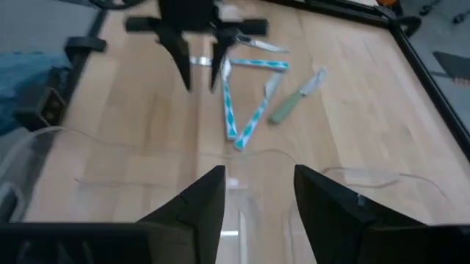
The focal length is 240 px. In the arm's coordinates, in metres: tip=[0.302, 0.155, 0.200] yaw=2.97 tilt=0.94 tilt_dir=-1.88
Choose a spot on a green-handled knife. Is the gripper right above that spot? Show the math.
Green-handled knife: at (294, 99)
Going straight down, the gripper lands at: (212, 241)
Gap right in the picture ~ 0.137 m
Gap up in the picture ~ 0.246 m
Picture right, in the arm's axes = (cos(yaw), sin(yaw)) = (cos(2.97), sin(2.97)) = (-0.985, 0.171)
Picture up, in the arm's axes = (-sin(yaw), cos(yaw)) = (-0.171, -0.985)
Move = gap right * picture right + gap up * picture up = 0.137 * (-0.985, 0.171) + 0.246 * (-0.171, -0.985) = (-0.177, -0.219) m
New position = tip + move = (0.302, 0.155) + (-0.177, -0.219) = (0.125, -0.064) m
Length of the move = sqrt((-0.177)**2 + (-0.219)**2) = 0.282 m
Lined up (within 0.02 m)? 0.282 >= 0.02, so no
